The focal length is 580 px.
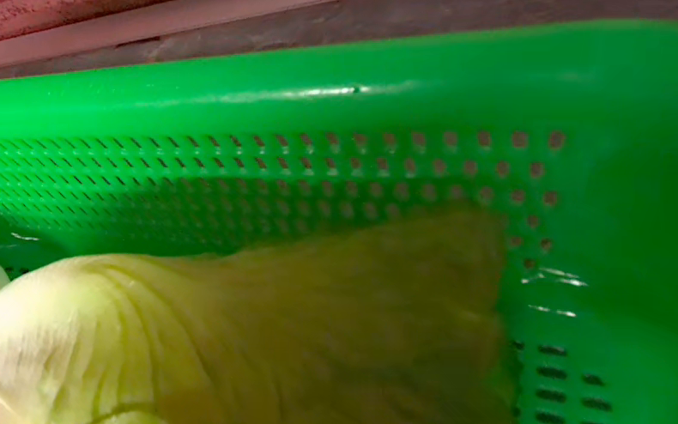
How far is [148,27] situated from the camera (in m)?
0.324

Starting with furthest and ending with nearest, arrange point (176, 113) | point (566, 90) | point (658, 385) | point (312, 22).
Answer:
point (312, 22), point (658, 385), point (176, 113), point (566, 90)

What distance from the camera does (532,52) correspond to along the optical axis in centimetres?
14.2

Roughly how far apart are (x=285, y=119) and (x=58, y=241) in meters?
0.166

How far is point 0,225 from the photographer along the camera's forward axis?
0.262m

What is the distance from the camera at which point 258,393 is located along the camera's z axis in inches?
5.53

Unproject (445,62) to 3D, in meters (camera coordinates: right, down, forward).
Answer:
(0.022, -0.032, 0.146)

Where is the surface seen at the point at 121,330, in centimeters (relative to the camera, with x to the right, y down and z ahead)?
(-5.6, 2.9, 14.2)

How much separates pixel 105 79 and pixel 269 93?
5.6 cm

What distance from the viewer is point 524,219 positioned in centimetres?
18.3

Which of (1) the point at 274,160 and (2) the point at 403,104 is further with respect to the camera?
(1) the point at 274,160

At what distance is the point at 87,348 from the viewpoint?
14.3cm

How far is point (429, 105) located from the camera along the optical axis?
0.151m

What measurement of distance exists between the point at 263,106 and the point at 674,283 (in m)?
0.110

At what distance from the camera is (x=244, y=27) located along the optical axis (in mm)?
305

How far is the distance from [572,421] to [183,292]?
0.127 meters

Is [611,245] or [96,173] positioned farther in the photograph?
[96,173]

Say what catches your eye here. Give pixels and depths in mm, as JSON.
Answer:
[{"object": "green basket", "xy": [233, 82], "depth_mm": 158}]
